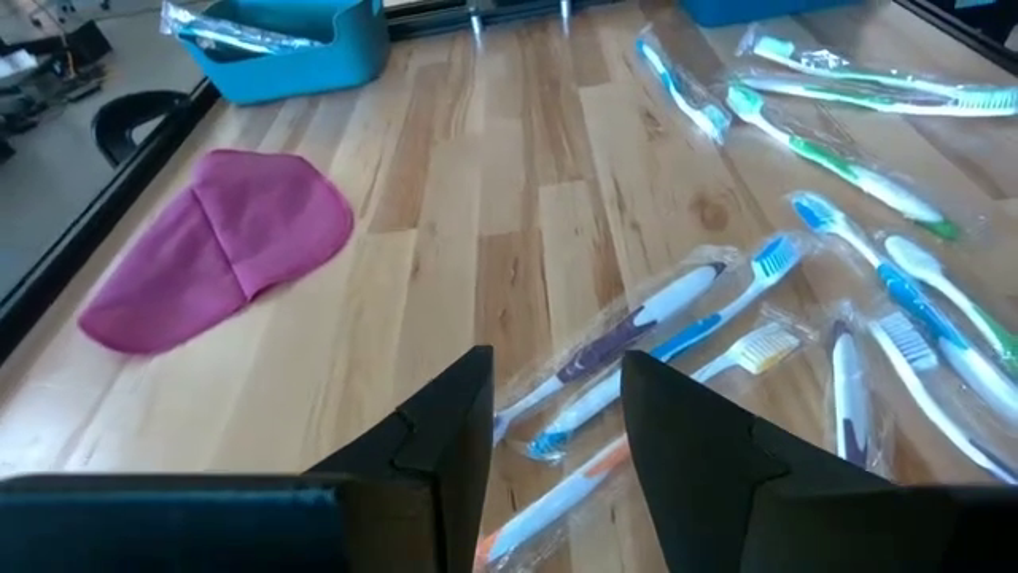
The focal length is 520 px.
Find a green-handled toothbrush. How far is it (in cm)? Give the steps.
Location: (812, 150)
Opposite edges: (727, 91), (955, 238)
Size in the image = √((955 − 727)² + (238 − 91)²) = 271 px
True size ≈ 18.4 cm
Depth = focal length × true size / size in the image = 520 × 18.4 / 271 = 35.3 cm
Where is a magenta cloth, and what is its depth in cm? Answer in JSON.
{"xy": [252, 228], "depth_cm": 38.8}
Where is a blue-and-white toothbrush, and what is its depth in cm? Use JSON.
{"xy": [780, 255], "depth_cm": 27.7}
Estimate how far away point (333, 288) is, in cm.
33.7
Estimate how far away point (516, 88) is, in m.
0.494
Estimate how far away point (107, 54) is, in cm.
383.0
